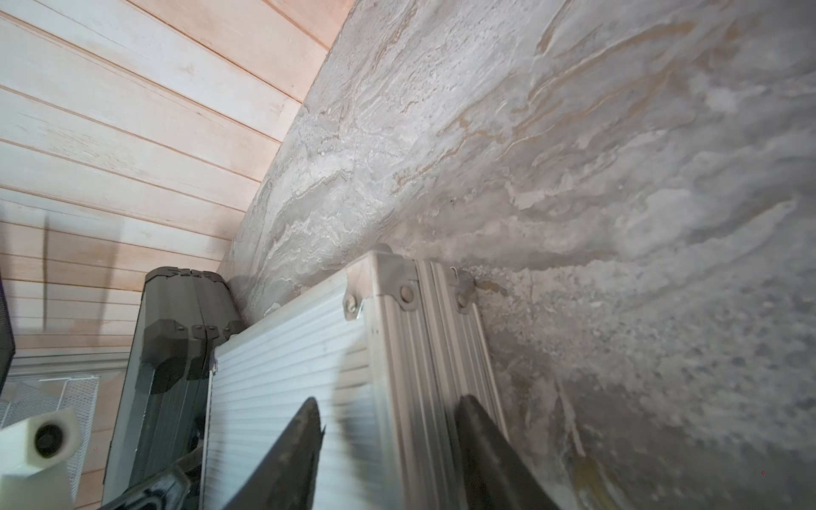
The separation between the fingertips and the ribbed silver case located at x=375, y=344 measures 24 millimetres.
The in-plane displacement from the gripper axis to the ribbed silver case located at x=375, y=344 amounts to 6 millimetres to the left and 22 millimetres up.
